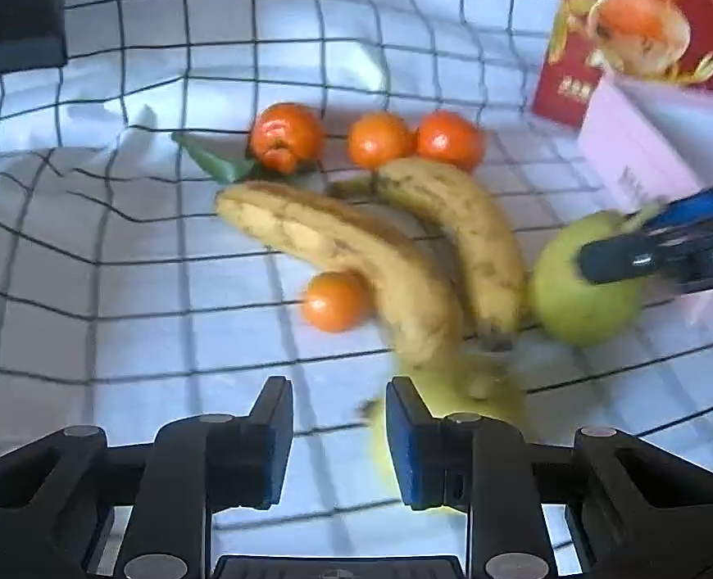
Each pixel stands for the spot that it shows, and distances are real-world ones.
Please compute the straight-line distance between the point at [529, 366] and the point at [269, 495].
8.6 inches

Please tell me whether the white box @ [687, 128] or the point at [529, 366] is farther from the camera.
the white box @ [687, 128]

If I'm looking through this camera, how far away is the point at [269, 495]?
4.0 inches

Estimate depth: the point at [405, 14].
17.3 inches

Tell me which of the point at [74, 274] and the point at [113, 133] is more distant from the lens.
the point at [113, 133]

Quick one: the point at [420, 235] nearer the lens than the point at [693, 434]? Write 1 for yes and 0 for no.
0

